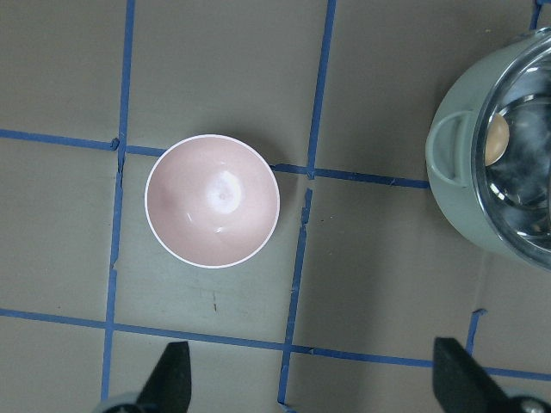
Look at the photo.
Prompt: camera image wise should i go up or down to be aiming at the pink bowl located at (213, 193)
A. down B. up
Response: B. up

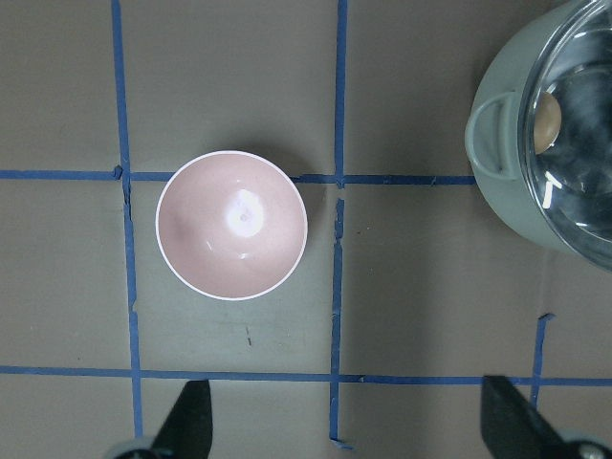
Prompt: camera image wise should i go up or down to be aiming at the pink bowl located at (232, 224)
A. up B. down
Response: A. up

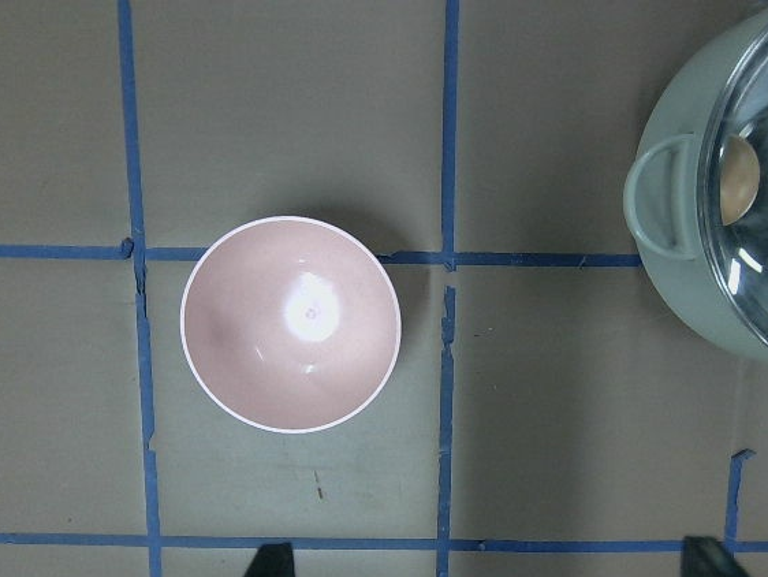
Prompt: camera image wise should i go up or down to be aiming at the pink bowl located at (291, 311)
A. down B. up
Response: B. up

